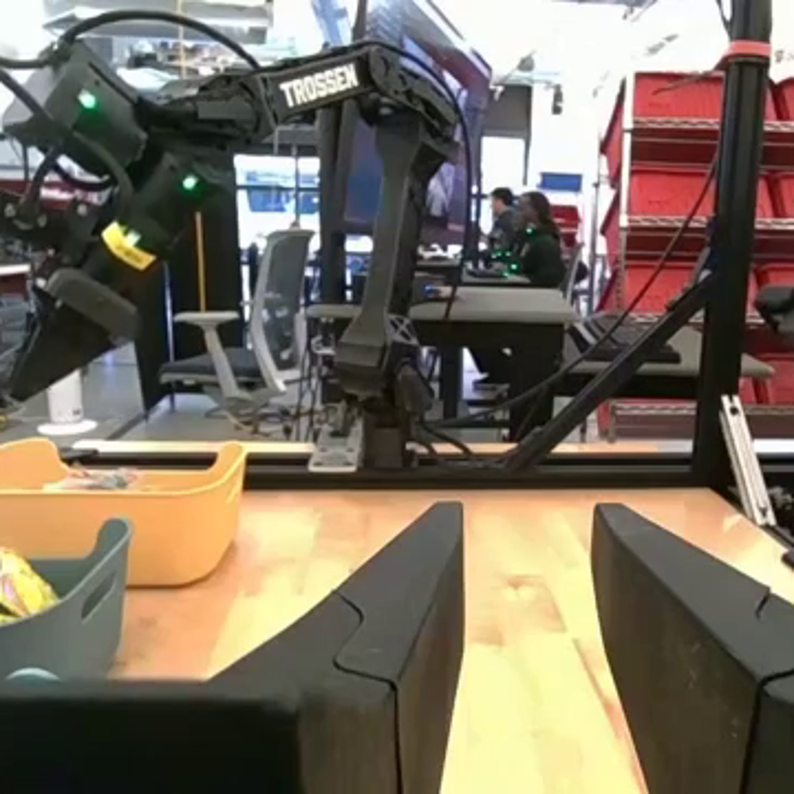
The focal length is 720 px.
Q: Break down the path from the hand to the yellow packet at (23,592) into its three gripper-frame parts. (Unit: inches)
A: 10.4 in to the left, 7.0 in down, 9.4 in forward
